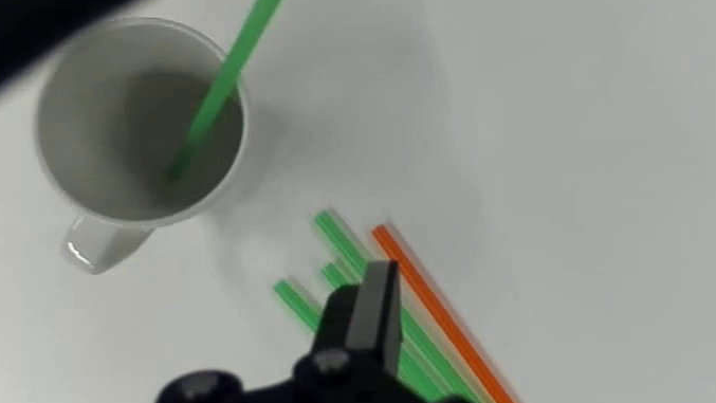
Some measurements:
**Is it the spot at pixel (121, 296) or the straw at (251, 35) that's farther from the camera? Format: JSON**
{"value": "spot at pixel (121, 296)"}

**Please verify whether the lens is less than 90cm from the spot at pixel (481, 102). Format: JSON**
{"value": true}

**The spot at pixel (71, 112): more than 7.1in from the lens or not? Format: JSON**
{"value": true}

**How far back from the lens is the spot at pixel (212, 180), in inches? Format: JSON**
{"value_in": 15.5}

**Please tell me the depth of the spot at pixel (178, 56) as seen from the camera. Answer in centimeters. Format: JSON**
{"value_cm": 34.3}

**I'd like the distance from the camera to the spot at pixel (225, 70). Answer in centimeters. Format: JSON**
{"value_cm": 31.7}

